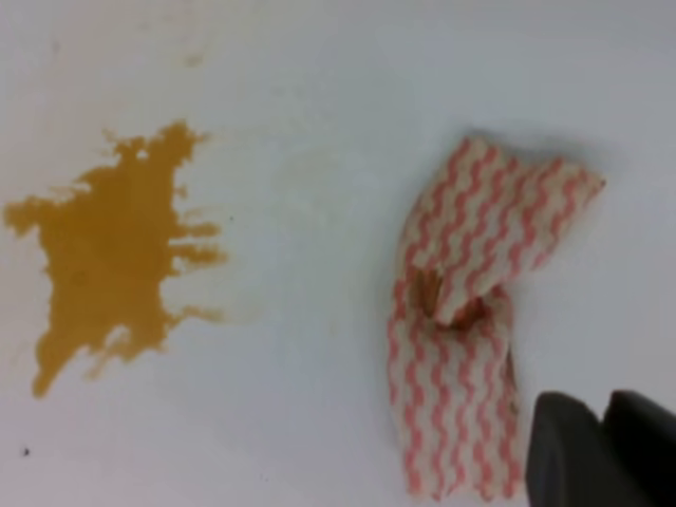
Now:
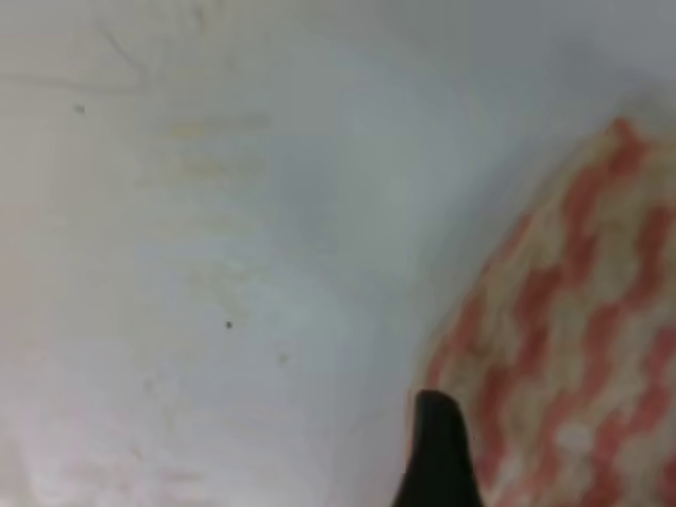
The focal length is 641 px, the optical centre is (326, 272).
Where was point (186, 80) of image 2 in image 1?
[333, 128]
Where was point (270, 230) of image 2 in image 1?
[361, 187]
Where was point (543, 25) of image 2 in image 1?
[474, 113]
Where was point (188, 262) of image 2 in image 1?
[325, 198]
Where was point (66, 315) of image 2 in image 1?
[271, 219]
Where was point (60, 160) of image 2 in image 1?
[279, 156]
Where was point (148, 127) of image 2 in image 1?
[316, 145]
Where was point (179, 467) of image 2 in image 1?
[311, 290]
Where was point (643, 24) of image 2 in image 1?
[514, 113]
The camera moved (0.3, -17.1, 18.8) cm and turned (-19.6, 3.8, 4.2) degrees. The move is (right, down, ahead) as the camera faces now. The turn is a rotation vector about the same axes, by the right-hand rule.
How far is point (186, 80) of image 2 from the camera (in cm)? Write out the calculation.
Match in image 1: (333, 128)
Lens distortion: small
With the camera's turn undone = (333, 128) rotated by (19.6, -3.8, -4.2) degrees = (267, -132)
Disparity in y = -132 − 80 = -212 px
Pixels from centre = -132 − 272 = -404 px
Depth = (focal length × move down − pixels from centre × move ahead) ÷ disparity = (641 × (-17.1) − (-404) × 18.8) ÷ (-212) = (-10961.1 − (-7595.2)) ÷ (-212) = -3365.9 ÷ (-212) = 15.9 cm
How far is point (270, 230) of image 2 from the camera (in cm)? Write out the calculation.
Match in image 1: (361, 187)
Lens distortion: small
With the camera's turn undone = (361, 187) rotated by (19.6, -3.8, -4.2) degrees = (304, -57)
Disparity in y = -57 − 230 = -287 px
Pixels from centre = -57 − 272 = -329 px
Depth = (focal length × move down − pixels from centre × move ahead) ÷ disparity = (641 × (-17.1) − (-329) × 18.8) ÷ (-287) = (-10961.1 − (-6185.2)) ÷ (-287) = -4775.9 ÷ (-287) = 16.6 cm
